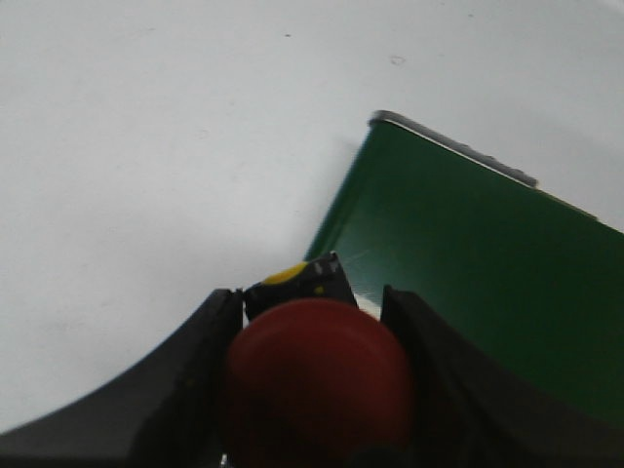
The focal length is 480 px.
is the red button at (317, 380) further away than 5 cm from cam
(Y/N) Y
Camera-to-point at (494, 301) range? approx. 20.9 cm
What is the direct line distance between the point at (48, 231) and the red button at (317, 380)? approx. 23.6 cm
Estimate how far from the lens the point at (10, 205) is. approx. 27.4 cm
Between the point at (384, 212) and the point at (48, 231), which is at greater depth? the point at (48, 231)
